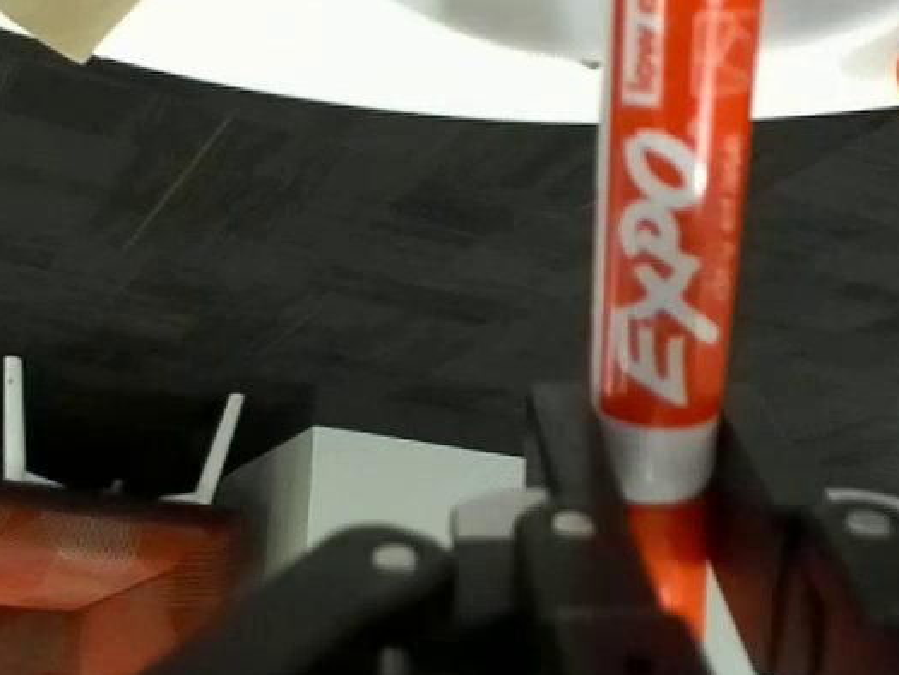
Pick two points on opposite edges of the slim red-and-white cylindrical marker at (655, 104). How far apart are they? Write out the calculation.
Physical span ≈ 1.5 cm
Endpoints: (604, 103), (750, 108)
Apparent span = √((750 - 604)² + (108 - 103)²) = 146 px
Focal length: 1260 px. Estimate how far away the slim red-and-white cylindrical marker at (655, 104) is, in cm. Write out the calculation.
Distance from the camera = focal length · physical span / apparent span = 1260 · 1.5 / 146 = 12.9 cm
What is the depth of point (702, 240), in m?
0.138
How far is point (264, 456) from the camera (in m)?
3.936
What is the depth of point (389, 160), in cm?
204.7
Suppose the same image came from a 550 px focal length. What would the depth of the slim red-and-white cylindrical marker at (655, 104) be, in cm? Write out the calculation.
Distance from the camera = focal length · physical span / apparent span = 550 · 1.5 / 146 = 5.7 cm
